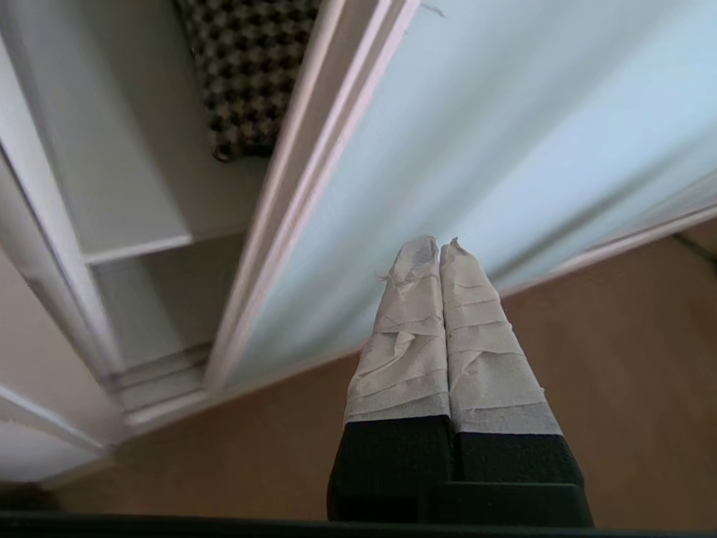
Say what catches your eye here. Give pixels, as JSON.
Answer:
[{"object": "houndstooth cushion", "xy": [244, 74]}]

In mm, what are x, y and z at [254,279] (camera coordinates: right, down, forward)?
(-89, 9, 426)

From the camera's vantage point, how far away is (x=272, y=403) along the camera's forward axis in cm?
97.4

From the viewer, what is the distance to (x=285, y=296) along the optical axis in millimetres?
495

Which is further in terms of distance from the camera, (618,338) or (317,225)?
(618,338)

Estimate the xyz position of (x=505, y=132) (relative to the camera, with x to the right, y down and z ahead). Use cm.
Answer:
(10.3, -9.6, 34.1)

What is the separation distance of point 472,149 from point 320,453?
2.555 feet

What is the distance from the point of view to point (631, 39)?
288 mm

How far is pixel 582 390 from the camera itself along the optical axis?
4.226 feet

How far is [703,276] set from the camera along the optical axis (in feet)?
5.484

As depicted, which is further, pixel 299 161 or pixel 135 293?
pixel 135 293

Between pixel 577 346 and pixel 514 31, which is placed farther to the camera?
pixel 577 346

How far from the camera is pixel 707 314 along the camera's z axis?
1588 mm

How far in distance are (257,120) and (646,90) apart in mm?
358

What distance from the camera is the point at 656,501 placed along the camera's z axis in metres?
1.208

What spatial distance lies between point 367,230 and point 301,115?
0.567 ft

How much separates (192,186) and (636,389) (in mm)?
1355

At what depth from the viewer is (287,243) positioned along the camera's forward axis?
14.12 inches
